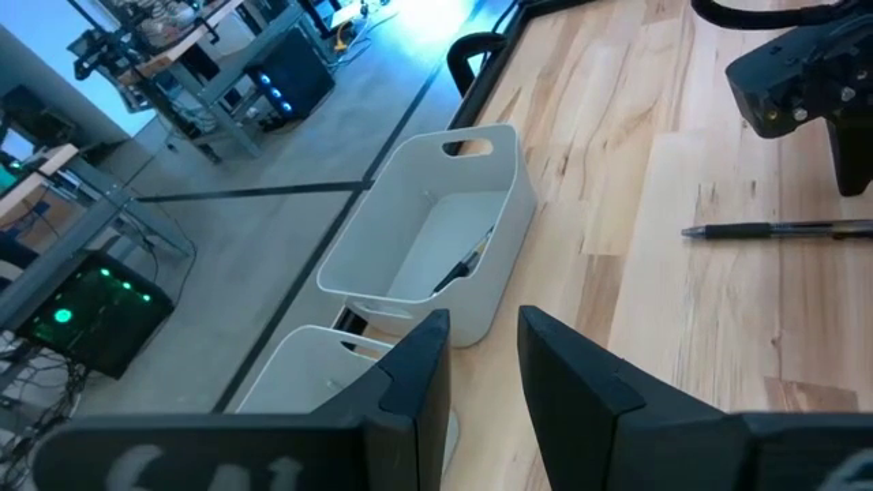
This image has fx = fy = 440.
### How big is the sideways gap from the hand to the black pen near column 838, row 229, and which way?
Right 25.1cm.

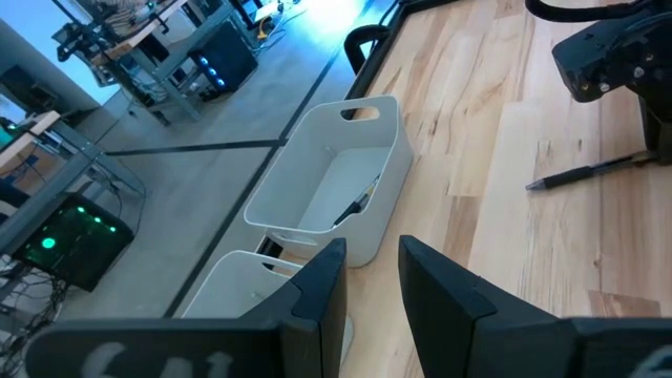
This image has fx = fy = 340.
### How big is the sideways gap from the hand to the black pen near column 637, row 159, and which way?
Right 25.6cm.

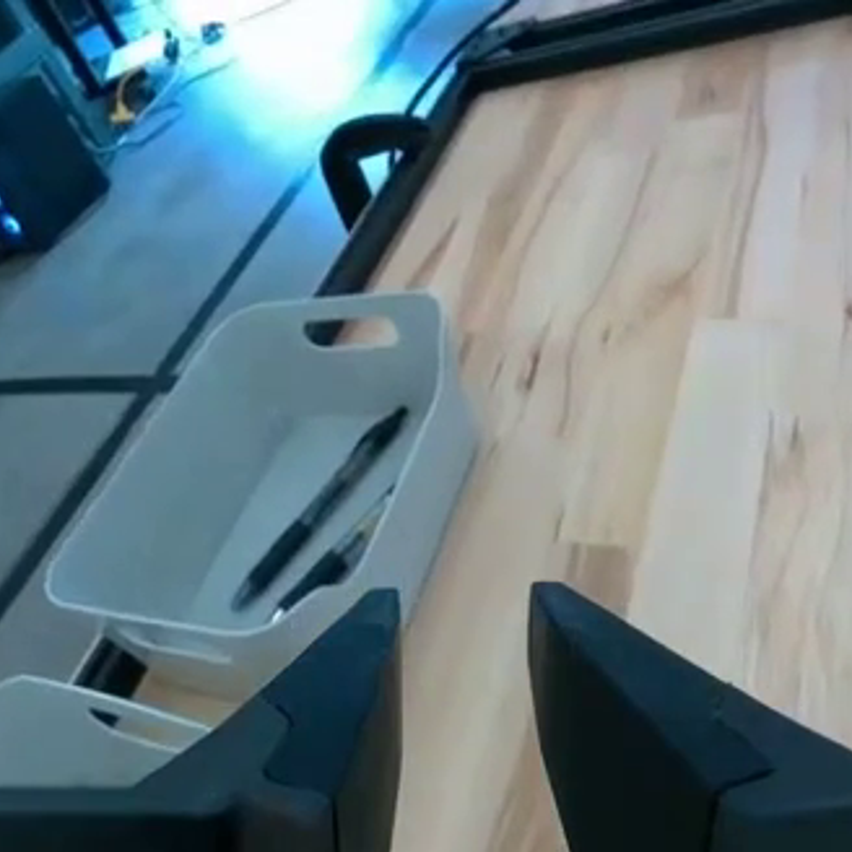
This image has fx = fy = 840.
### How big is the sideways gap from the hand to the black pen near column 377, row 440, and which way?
Left 1.4cm.

